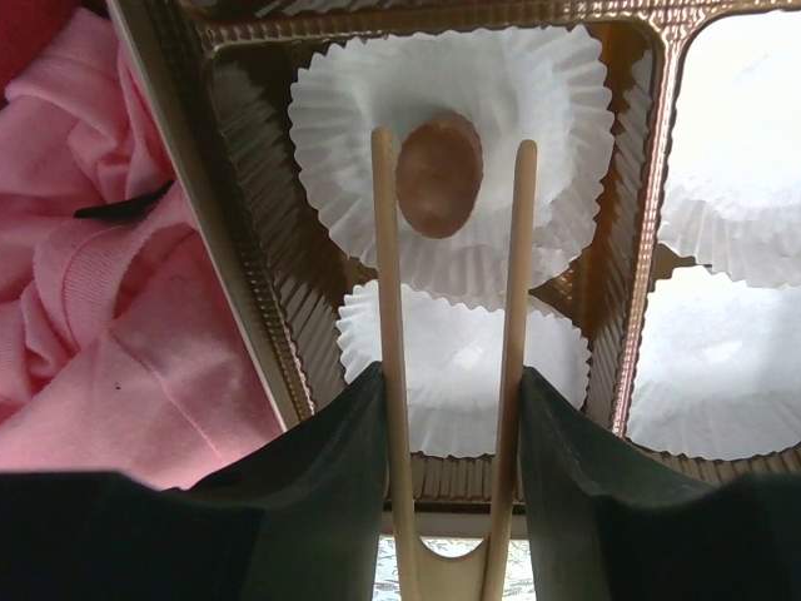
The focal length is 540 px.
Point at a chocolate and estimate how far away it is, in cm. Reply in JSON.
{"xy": [441, 162], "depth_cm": 13.8}
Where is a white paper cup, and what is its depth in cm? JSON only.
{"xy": [761, 357], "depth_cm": 19.8}
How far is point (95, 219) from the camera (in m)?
0.131
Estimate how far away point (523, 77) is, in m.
0.146
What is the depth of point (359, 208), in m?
0.163
